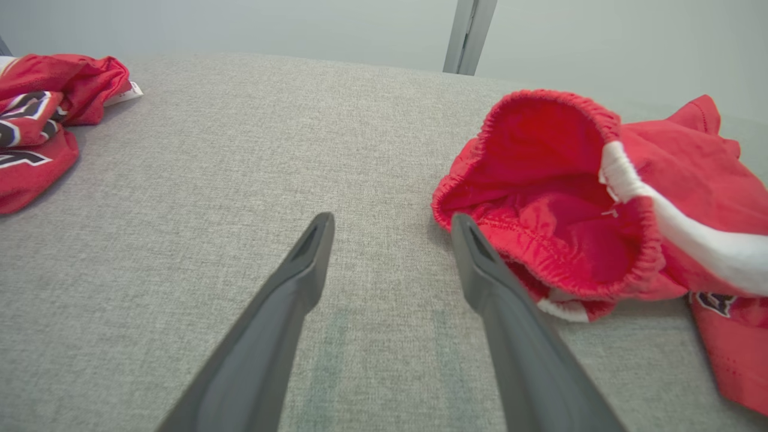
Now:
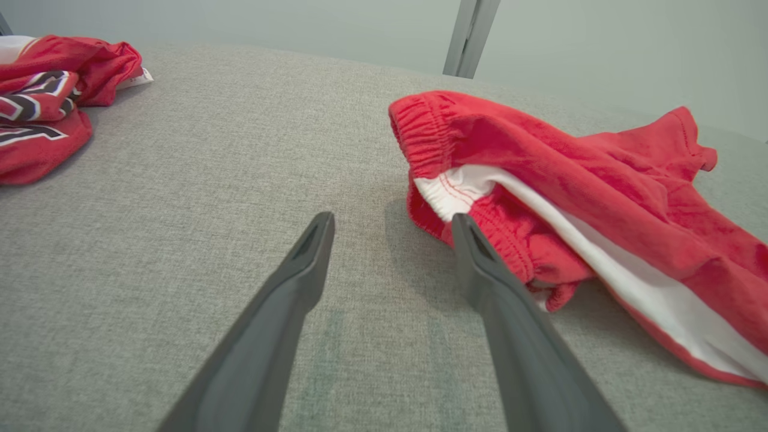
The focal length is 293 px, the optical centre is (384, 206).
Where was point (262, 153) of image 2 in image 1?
[255, 168]
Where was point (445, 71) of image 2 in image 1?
[445, 68]
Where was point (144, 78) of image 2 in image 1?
[133, 92]
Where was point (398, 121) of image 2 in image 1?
moved
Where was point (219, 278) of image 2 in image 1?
[209, 311]
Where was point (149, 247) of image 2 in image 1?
[136, 278]
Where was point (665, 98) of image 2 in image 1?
[674, 85]
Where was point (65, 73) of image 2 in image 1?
[46, 94]
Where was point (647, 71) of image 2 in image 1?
[655, 58]
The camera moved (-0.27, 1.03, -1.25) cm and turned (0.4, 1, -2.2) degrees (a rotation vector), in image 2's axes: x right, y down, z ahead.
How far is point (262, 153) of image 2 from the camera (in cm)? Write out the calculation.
Match in image 1: (255, 168)
Lens distortion: small
Without the rotation = (255, 168) rotated by (-0.4, -1, 2.2) degrees = (251, 165)
Parallax in y = 165 − 153 = 12 px
Pixels from centre = 165 − 206 = -41 px
Depth = (focal length × move down − pixels from centre × move ahead) / parallax = (293 × 1.03 − (-41) × (-1.25)) / 12 = (301.79 − 51.25) / 12 = 250.54 / 12 = 20.9 cm
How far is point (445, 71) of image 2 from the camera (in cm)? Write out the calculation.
Match in image 1: (445, 68)
Lens distortion: small
Without the rotation = (445, 68) rotated by (-0.4, -1, 2.2) degrees = (445, 73)
Parallax in y = 73 − 71 = 2 px, too small to triangulate
Depth ≈ 66.4 cm
